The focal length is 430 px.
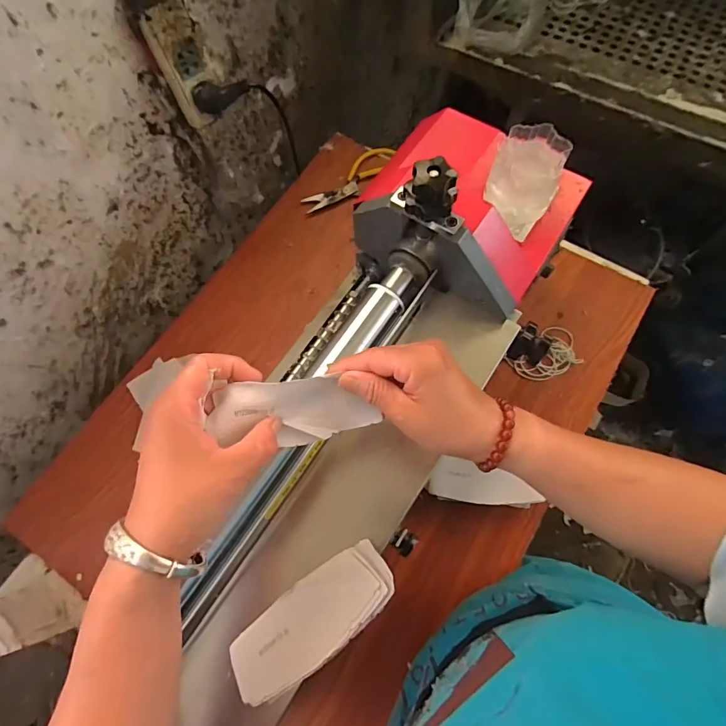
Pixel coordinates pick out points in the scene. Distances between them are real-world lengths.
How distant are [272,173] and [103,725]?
87.7 cm

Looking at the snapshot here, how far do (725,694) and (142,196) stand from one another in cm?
77.0

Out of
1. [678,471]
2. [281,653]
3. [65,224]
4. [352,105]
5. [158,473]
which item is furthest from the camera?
[352,105]

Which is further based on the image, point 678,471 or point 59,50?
point 59,50

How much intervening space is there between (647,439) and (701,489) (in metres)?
1.134

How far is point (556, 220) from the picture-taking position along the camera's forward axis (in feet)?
1.616

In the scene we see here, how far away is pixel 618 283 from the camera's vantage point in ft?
2.138

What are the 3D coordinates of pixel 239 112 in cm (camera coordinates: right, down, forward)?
(-20.7, -41.9, 71.4)

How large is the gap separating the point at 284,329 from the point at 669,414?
112.8 centimetres

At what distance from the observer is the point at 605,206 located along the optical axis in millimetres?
1054

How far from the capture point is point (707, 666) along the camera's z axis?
195 mm

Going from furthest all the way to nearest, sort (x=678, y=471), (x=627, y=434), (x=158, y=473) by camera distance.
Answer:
(x=627, y=434), (x=678, y=471), (x=158, y=473)

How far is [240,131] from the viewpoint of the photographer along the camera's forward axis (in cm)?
74.2

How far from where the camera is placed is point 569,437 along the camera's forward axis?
305 millimetres

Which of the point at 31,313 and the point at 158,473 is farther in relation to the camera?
the point at 31,313

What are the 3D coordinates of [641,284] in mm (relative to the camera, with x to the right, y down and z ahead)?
(424, -120, 651)

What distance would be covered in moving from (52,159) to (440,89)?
3.998 feet

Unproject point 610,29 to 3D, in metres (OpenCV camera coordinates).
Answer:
(0.426, -0.574, 0.735)

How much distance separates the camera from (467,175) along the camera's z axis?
52.0 cm

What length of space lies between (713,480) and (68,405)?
2.764 feet

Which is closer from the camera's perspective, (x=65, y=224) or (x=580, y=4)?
(x=65, y=224)

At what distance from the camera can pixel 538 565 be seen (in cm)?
53.1

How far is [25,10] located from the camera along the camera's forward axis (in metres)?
0.413
